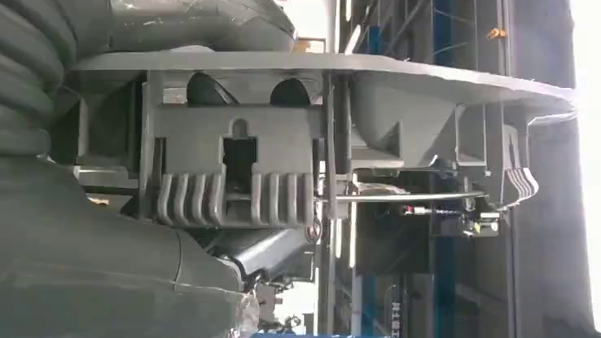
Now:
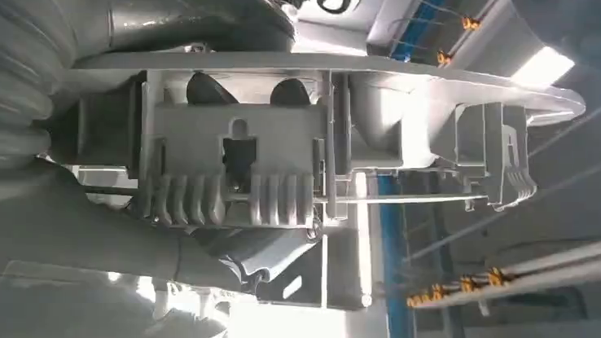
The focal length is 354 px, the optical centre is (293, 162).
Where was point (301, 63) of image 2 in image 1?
moved
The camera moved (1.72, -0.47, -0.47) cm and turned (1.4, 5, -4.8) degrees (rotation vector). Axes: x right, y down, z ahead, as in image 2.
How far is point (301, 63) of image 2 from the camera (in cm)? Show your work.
Match in image 1: it moved, so can't triangulate
Depth ≈ 8.4 cm
